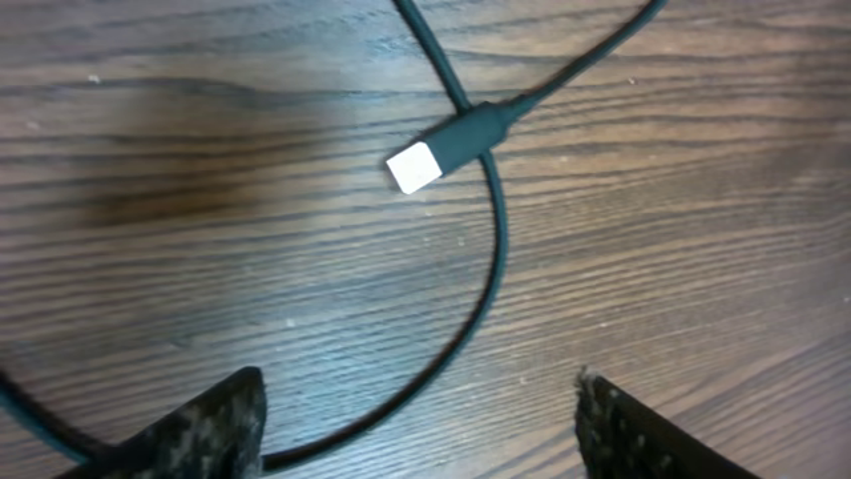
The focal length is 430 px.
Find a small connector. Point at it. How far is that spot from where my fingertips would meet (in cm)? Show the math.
Where the fingertips would meet: at (422, 393), depth ≈ 9.5 cm
Small connector: at (450, 145), depth ≈ 13.3 cm
Forward = object depth - fingertip depth = 13.3 - 9.5 = 3.8 cm
Right of the fingertips ≈ 0.8 cm
Down from the fingertips ≈ -6.3 cm
Total distance = √(forward² + right² + down²) = √(3.8² + 0.8² + (-6.3)²) = 7.4 cm
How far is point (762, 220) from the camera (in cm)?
19.7
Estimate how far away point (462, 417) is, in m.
0.176
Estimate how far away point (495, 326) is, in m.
0.169
